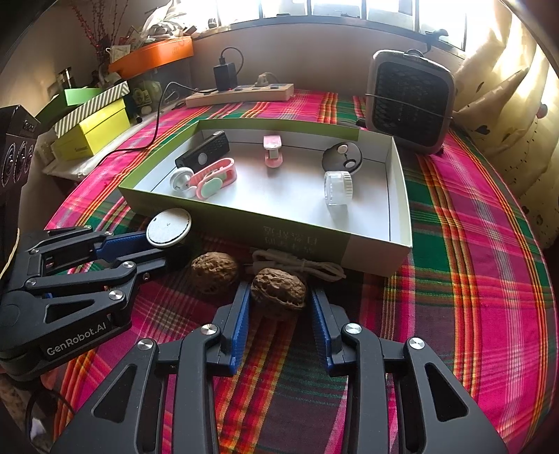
Imagine someone sliding the power strip over to the white lid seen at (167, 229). Right or left, in the image? left
Toward the white lid in the image: is the power strip moved up or down? down
Is the width of the walnut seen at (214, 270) small enough for fingers that open to 50 mm? Write 1 for yes and 0 for no. 1
To place the walnut at the power strip, would a person move it down or up in the picture? up
